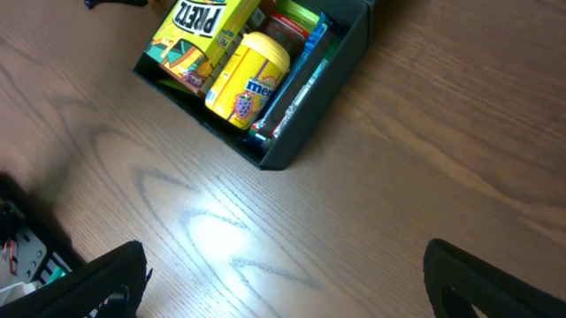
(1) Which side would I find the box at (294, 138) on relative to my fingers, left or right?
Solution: right
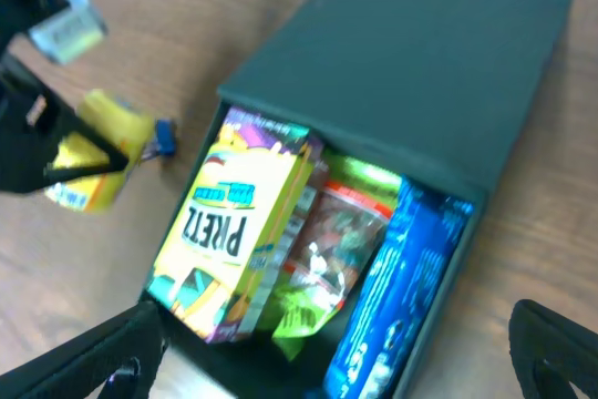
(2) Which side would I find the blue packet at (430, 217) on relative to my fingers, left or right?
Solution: right
